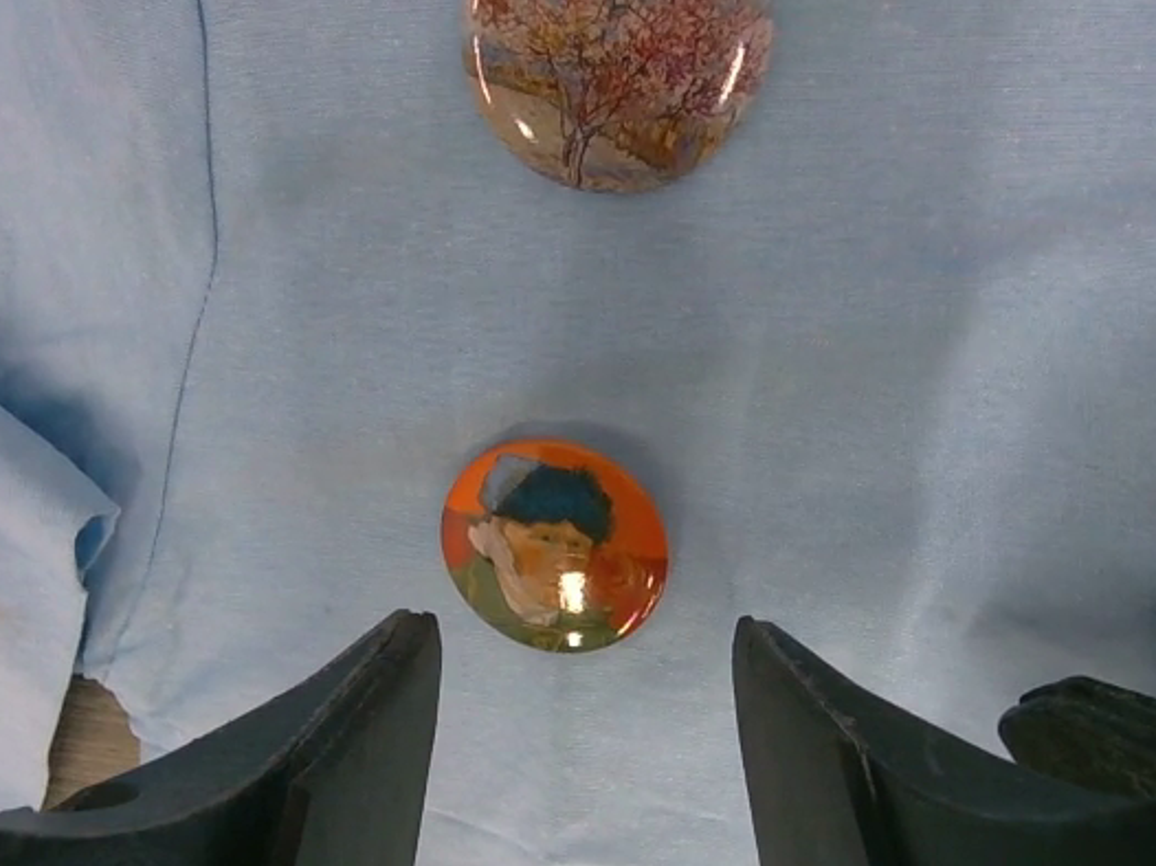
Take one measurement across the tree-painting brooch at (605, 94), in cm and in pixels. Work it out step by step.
Actual size ≈ 4.1 cm
Opposite edges: (475, 94), (754, 94)
Apparent size = 754 - 475 = 279 px
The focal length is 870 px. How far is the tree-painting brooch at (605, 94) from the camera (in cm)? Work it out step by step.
Distance = focal length * actual size / apparent size = 870 * 4.1 / 279 = 12.8 cm
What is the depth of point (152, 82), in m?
0.138
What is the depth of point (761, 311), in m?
0.141
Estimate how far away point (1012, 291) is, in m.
0.134
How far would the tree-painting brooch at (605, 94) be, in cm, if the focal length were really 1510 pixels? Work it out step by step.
Distance = focal length * actual size / apparent size = 1510 * 4.1 / 279 = 22.2 cm
